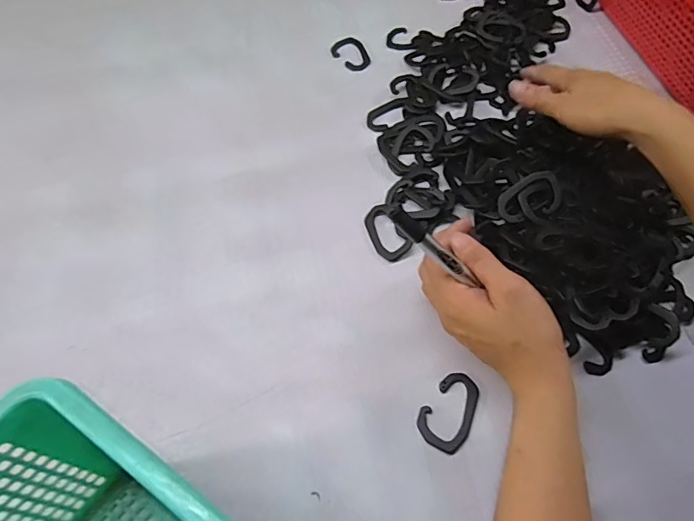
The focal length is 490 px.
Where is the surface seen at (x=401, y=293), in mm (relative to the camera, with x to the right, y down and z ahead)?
(45, 26, 386)

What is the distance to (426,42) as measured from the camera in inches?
21.13

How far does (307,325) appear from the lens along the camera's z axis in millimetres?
389

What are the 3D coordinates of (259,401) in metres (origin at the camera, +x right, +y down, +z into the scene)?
(-0.058, 0.100, 0.366)

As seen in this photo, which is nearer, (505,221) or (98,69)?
(505,221)

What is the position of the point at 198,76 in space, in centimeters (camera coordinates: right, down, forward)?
(-15.3, -19.7, 55.4)

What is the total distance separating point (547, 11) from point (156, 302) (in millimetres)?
504

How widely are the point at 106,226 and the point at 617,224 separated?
427mm

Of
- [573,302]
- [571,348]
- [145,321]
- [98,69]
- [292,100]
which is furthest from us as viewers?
[98,69]

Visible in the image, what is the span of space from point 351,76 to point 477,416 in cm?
37.3

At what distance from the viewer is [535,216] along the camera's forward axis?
1.212ft

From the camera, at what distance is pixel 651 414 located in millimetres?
313

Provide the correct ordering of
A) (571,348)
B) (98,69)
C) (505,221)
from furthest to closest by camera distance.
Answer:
(98,69) → (505,221) → (571,348)

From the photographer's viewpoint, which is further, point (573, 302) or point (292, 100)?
point (292, 100)

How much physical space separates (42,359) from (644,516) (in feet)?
1.42

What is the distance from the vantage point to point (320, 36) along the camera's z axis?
566 mm

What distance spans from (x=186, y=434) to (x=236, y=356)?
6.1 cm

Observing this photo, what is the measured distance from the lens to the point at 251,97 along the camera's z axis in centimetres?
53.1

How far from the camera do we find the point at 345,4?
597mm

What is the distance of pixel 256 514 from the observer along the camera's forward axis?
322 millimetres

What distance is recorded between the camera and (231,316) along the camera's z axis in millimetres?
407

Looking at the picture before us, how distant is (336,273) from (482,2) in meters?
0.40

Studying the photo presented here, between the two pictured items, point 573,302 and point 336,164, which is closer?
point 573,302
